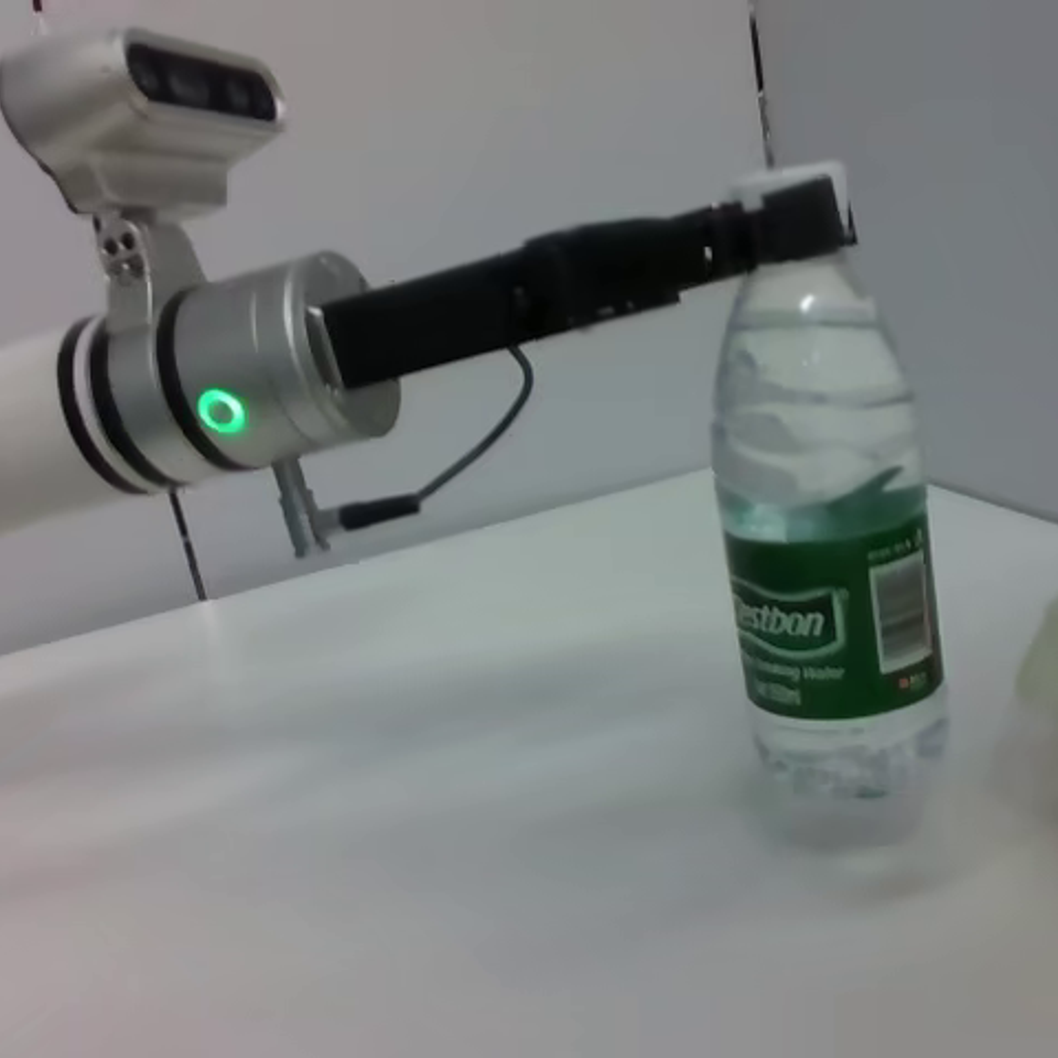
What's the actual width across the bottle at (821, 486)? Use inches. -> 2
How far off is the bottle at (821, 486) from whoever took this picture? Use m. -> 0.37
